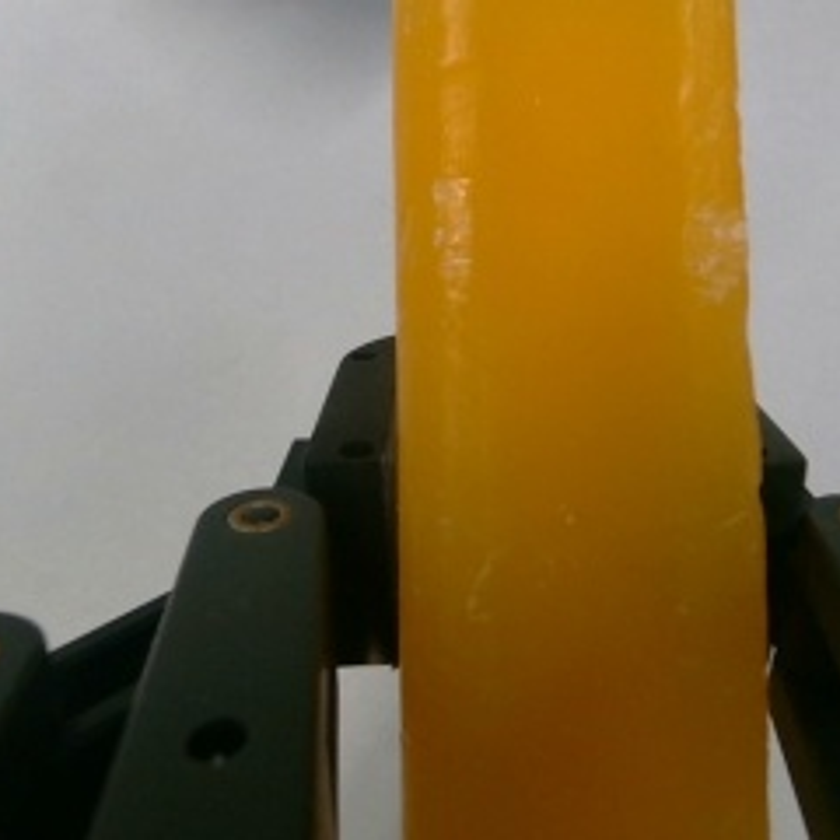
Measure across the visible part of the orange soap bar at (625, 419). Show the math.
Actual size ≈ 3.5 cm
Edge pixels: (402, 421), (755, 418)
Size in pixels = √((755 - 402)² + (421 - 418)²) = 353 px
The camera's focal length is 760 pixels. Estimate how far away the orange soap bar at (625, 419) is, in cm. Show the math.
Distance = focal length × actual size / size in pixels = 760 × 3.5 / 353 = 7.5 cm
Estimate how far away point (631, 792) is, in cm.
7.1
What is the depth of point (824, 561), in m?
0.072
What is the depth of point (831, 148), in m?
0.218
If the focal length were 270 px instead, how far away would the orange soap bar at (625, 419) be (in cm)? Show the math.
Distance = focal length × actual size / size in pixels = 270 × 3.5 / 353 = 2.7 cm
